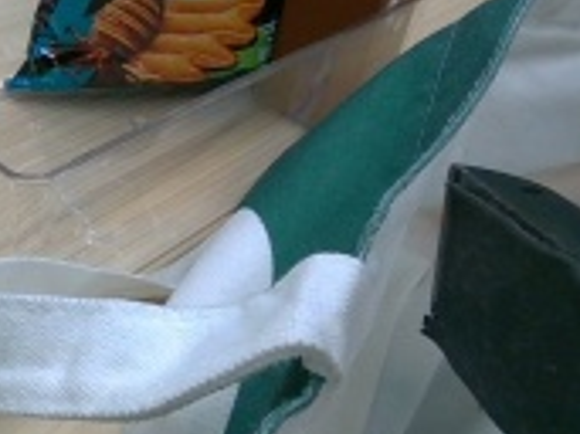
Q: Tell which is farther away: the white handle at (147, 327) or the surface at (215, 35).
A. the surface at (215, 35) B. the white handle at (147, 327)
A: A
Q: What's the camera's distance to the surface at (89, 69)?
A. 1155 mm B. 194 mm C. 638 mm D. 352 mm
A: D
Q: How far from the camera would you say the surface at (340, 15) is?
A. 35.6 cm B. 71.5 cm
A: A
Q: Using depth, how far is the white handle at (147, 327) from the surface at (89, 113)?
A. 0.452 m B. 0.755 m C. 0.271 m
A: C
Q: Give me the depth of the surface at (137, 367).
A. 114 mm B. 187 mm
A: A
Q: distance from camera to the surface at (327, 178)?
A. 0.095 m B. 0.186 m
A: B
